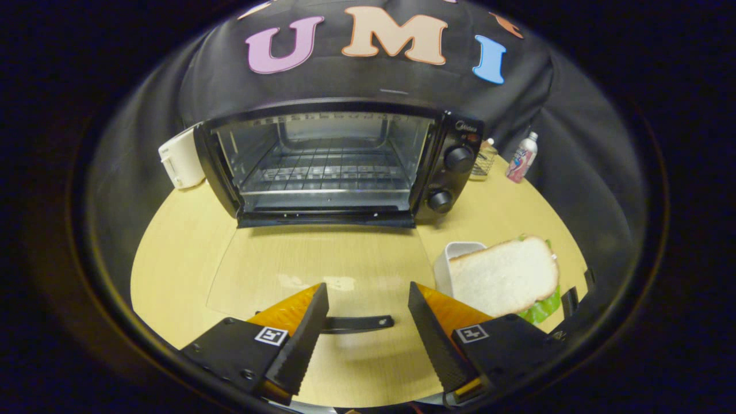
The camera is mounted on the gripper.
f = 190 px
Query: If I'm looking through this camera, how far away is the white dish at (444, 275)? (Unit: cm)
Result: 19.8 cm.
Query: What is the direct line distance between the white dish at (444, 275) and the door handle at (356, 324)? (Unit: cm)
Result: 11.6 cm.
Query: The point at (418, 268) is further than the door handle at (356, 324) by how much? (Unit: cm)
Result: 7.7 cm.
Query: In this picture, how far from the camera is the point at (381, 245)? (Unit: cm)
Result: 26.2 cm.
